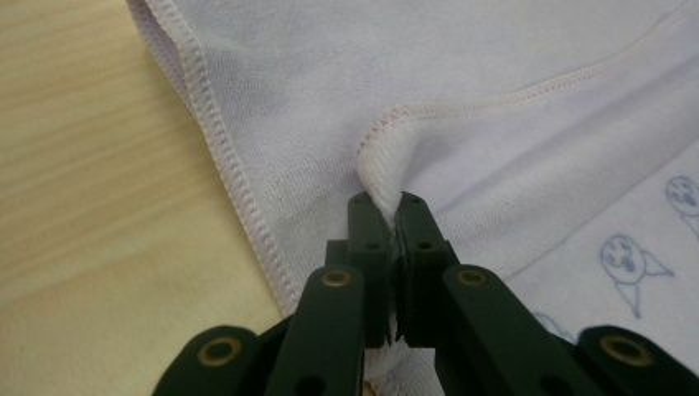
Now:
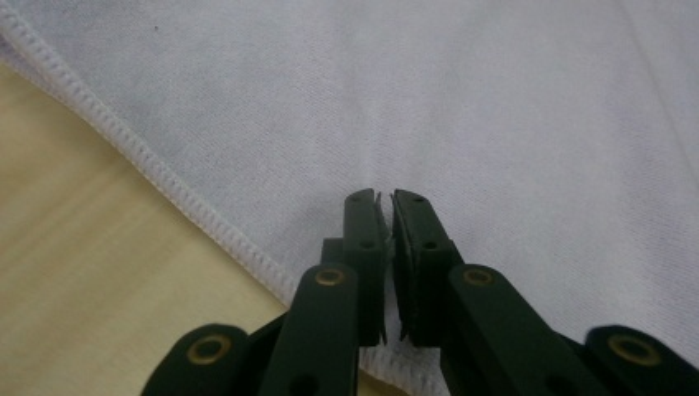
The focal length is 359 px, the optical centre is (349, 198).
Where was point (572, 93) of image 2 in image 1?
out of view
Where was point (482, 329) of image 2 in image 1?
on the gripper
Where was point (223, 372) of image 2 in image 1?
on the gripper
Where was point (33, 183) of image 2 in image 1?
[200, 297]
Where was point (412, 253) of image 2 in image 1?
on the gripper
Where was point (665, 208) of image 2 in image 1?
out of view
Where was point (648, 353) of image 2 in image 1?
on the gripper
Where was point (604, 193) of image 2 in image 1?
out of view
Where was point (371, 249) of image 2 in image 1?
on the gripper
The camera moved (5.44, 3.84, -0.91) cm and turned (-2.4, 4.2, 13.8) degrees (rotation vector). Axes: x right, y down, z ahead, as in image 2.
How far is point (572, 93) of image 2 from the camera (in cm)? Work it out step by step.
Match in image 1: out of view, so can't triangulate
Depth by eye ≈ 18.1 cm
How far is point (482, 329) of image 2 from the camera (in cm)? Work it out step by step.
Match in image 1: it moves with the camera, so can't triangulate
Depth by eye ≈ 5.7 cm
